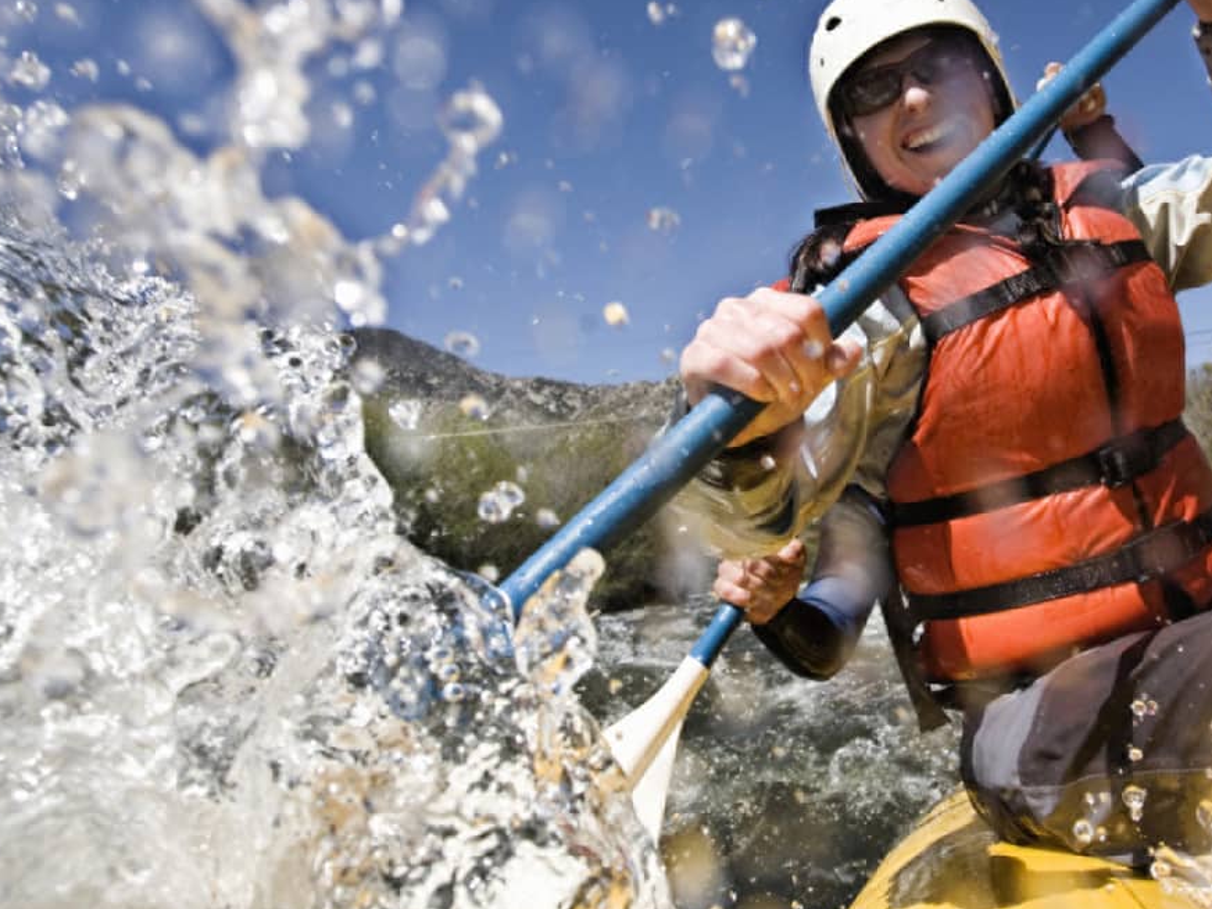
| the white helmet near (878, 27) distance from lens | 117.0cm |
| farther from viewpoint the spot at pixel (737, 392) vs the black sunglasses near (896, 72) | The black sunglasses near (896, 72) |
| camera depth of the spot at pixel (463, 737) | 71.8cm |
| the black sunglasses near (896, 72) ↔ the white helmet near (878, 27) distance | 5.2cm |
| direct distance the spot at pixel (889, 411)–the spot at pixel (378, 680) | 48.1cm |
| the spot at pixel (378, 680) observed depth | 72.8cm |
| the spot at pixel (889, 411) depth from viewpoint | 100.1cm |
